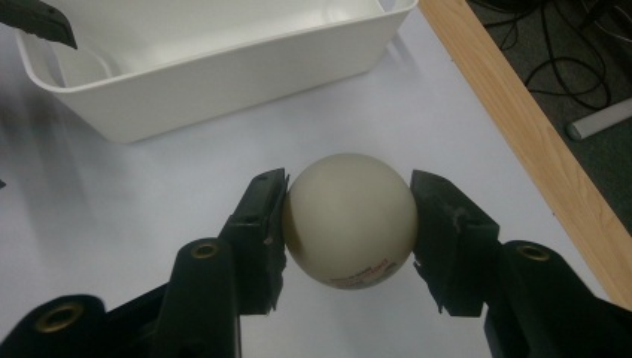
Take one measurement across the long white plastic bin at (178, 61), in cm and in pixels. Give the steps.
Real size ≈ 25.7 cm
Edges: (27, 71), (361, 71)
Size in the image = 361 − 27 = 334 px
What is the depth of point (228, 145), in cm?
29.1
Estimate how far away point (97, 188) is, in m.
0.259
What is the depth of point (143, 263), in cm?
24.9
